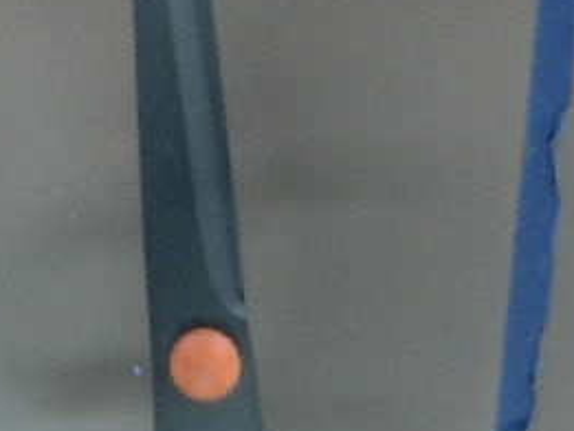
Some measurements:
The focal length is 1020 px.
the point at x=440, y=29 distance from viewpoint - 22.4 cm.
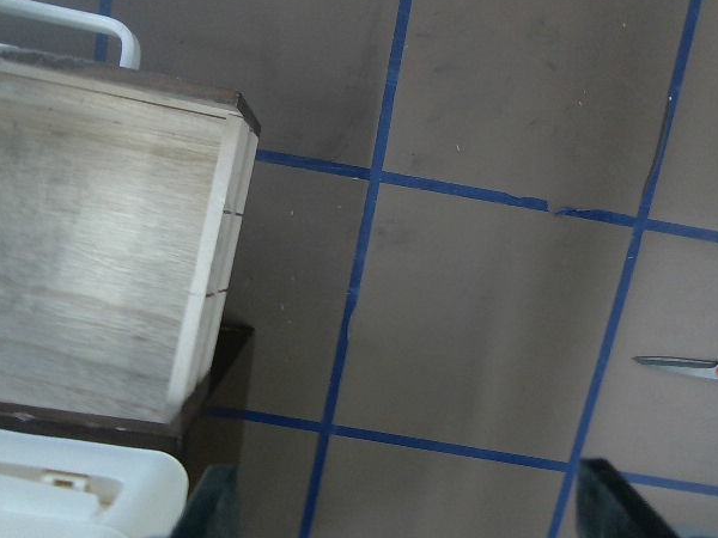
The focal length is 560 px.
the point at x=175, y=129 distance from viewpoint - 36.4 cm.
